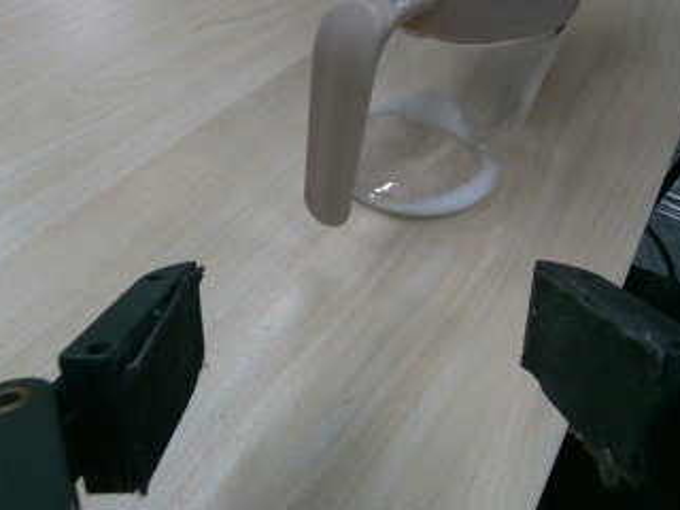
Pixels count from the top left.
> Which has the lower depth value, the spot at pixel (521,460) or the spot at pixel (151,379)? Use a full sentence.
The nearer to the camera, of the spot at pixel (521,460) and the spot at pixel (151,379), is the spot at pixel (151,379).
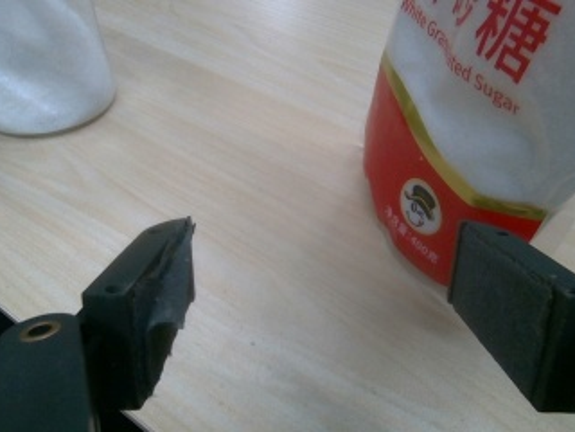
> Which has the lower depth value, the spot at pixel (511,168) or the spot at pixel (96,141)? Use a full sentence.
The nearer to the camera, of the spot at pixel (511,168) and the spot at pixel (96,141), is the spot at pixel (511,168).
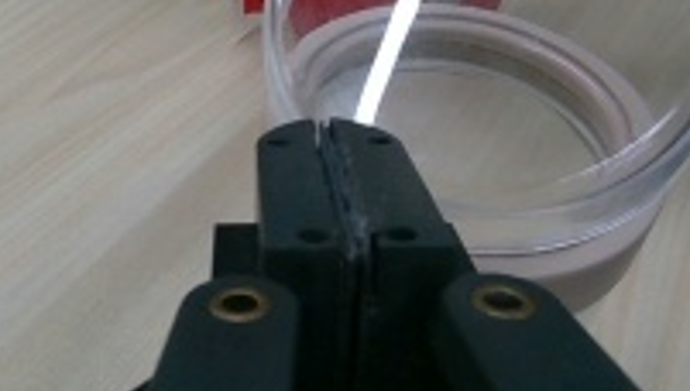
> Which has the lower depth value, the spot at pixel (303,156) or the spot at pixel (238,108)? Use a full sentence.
The nearer to the camera, of the spot at pixel (303,156) and the spot at pixel (238,108), is the spot at pixel (303,156).
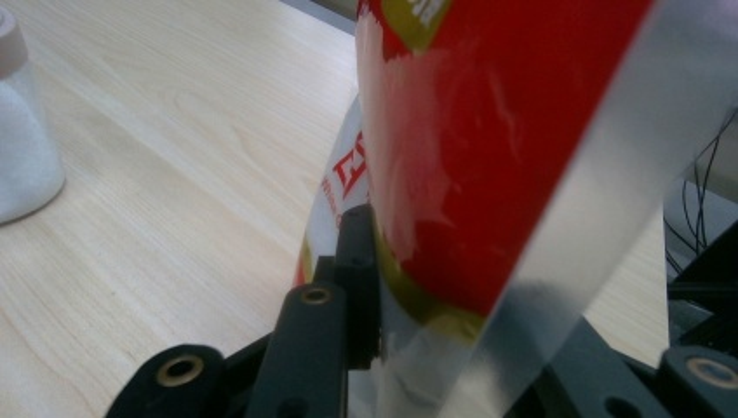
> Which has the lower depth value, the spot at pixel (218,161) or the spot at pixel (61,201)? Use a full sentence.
The nearer to the camera, of the spot at pixel (218,161) and the spot at pixel (61,201), is the spot at pixel (61,201).
